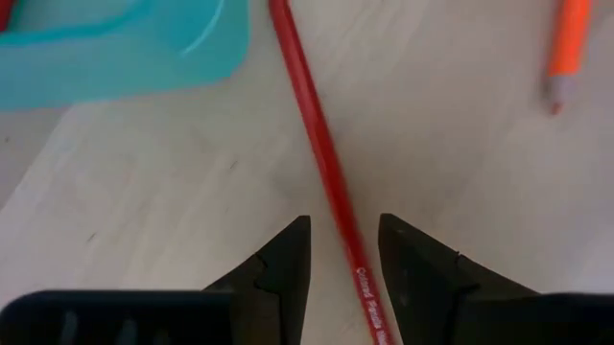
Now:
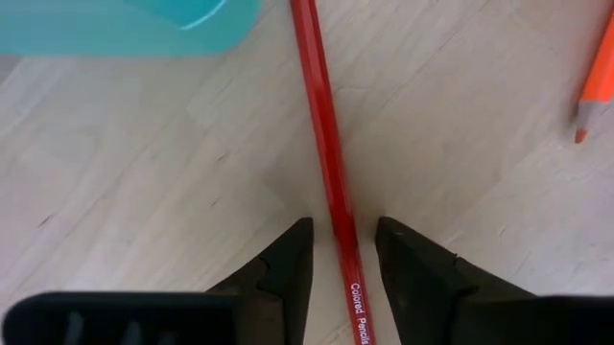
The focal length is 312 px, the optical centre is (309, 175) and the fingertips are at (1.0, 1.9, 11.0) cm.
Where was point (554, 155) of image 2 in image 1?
[533, 130]
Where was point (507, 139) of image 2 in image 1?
[486, 122]
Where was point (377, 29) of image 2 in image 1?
[351, 42]
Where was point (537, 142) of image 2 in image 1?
[516, 120]
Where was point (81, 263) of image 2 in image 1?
[122, 268]
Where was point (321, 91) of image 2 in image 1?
[309, 100]
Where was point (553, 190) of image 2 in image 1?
[538, 161]
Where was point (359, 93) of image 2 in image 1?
[343, 98]
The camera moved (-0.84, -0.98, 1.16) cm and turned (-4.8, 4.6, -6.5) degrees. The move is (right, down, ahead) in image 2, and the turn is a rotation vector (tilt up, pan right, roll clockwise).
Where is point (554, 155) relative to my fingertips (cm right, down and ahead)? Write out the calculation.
Match in image 1: (533, 130)
Lens distortion: small
Without the rotation = (533, 130) rotated by (4.8, -4.6, 6.5) degrees = (504, 129)
Parallax in x = 504 - 554 = -50 px
Pixels from centre = 504 - 309 = 195 px
Depth = (focal length · move right - pixels from centre · move ahead) / parallax = (312 · (-0.84) - 195 · 1.16) / (-50) = (-262.08 - 226.2) / (-50) = -488.28 / (-50) = 9.8 cm
Right of the camera = (x - centre x) · depth / focal length = (554 - 309) · 9.8 / 312 = 7.7 cm
Down from the camera = (y - centre y) · depth / focal length = (155 - 175) · 9.8 / 312 = -0.6 cm
From the fingertips = (right, down, depth) - fingertips = (7.7, -0.6, 9.8) - (1.0, 1.9, 11.0) = (6.7, -2.5, -1.2) cm
Is that point where the fingertips would close? no
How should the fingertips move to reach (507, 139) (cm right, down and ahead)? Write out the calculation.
Match in image 1: (486, 122)
Lens distortion: small
Without the rotation = (486, 122) rotated by (4.8, -4.6, 6.5) degrees = (463, 116)
Parallax in x = 463 - 507 = -44 px
Pixels from centre = 463 - 309 = 154 px
Depth = (focal length · move right - pixels from centre · move ahead) / parallax = (312 · (-0.84) - 154 · 1.16) / (-44) = (-262.08 - 178.64) / (-44) = -440.72 / (-44) = 10.0 cm
Right of the camera = (x - centre x) · depth / focal length = (507 - 309) · 10.0 / 312 = 6.3 cm
Down from the camera = (y - centre y) · depth / focal length = (139 - 175) · 10.0 / 312 = -1.2 cm
From the fingertips = (right, down, depth) - fingertips = (6.3, -1.2, 10.0) - (1.0, 1.9, 11.0) = (5.3, -3.1, -1.0) cm
Is that point where the fingertips would close? no
